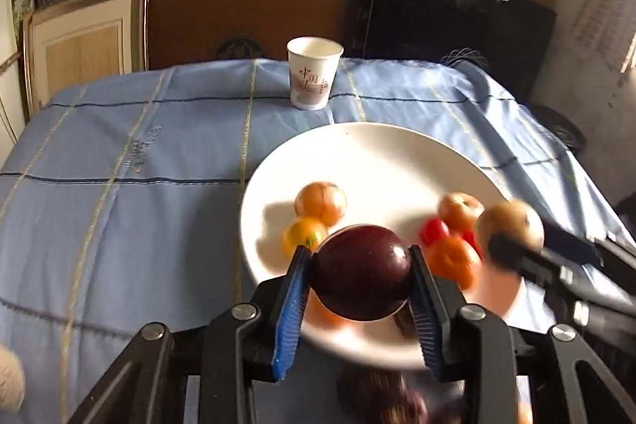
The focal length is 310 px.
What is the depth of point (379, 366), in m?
0.166
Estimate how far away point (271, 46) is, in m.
1.104
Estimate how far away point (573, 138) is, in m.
1.213
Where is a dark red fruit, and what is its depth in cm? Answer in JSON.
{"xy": [360, 268], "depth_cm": 10.1}
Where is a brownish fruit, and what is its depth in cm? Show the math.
Location: (321, 199)
Edges: (298, 193), (345, 211)
Size in pixels = √((345 − 298)² + (211 − 193)²) = 50 px
Real size ≈ 4.2 cm
Depth = focal length × real size / size in pixels = 310 × 4.2 / 50 = 26.0 cm
